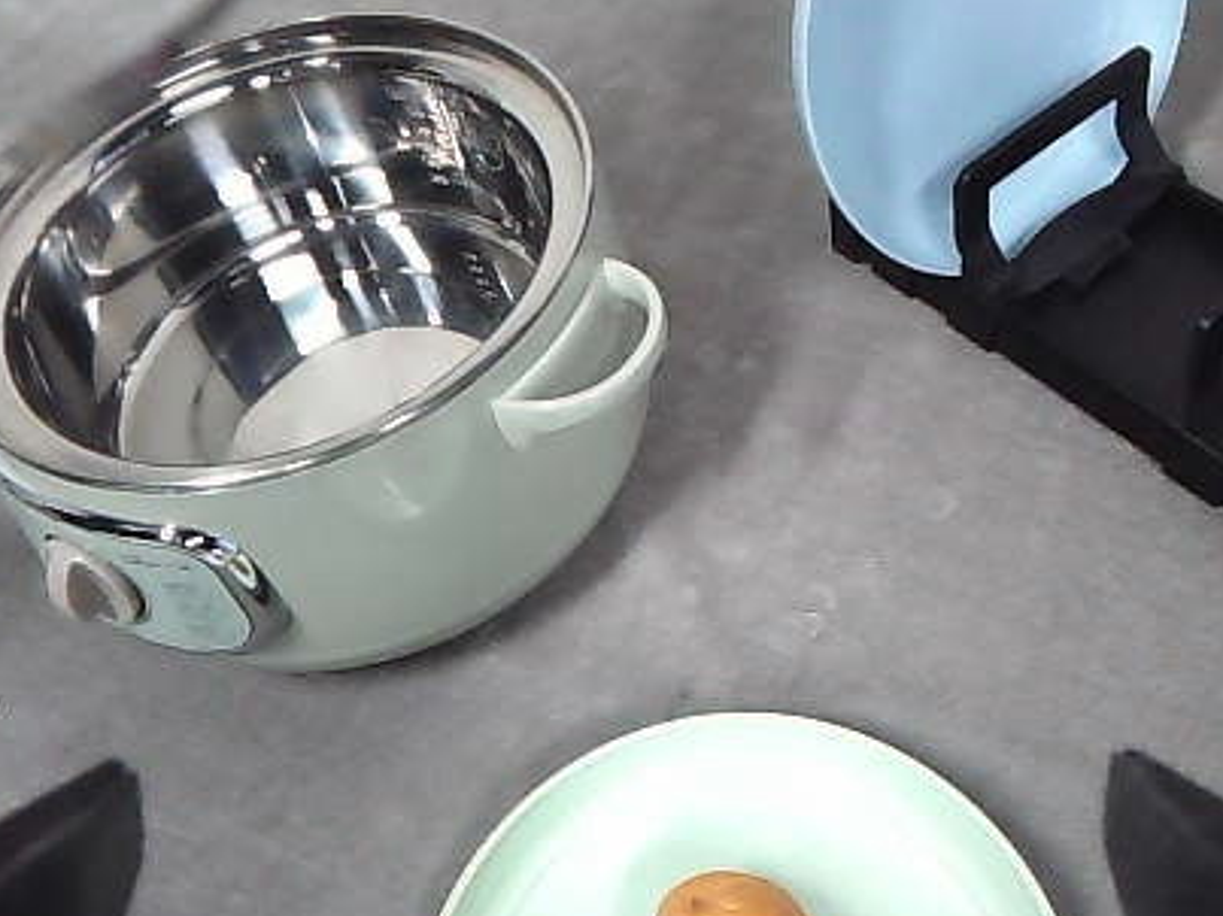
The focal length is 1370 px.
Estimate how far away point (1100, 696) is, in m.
0.47
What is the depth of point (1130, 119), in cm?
57.3
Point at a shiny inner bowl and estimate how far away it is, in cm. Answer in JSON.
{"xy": [326, 225], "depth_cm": 58.2}
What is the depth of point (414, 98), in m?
0.54
